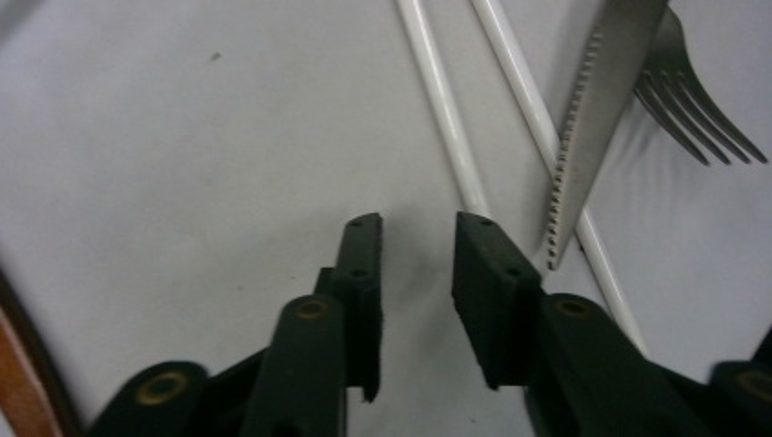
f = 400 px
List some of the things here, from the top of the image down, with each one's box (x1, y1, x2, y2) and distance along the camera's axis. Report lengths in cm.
- serrated metal knife: [548, 0, 668, 269]; 11.7 cm
- white plastic straw: [472, 0, 648, 355]; 12.4 cm
- white plastic straw: [399, 0, 490, 217]; 12.1 cm
- metal fork: [635, 7, 768, 166]; 12.4 cm

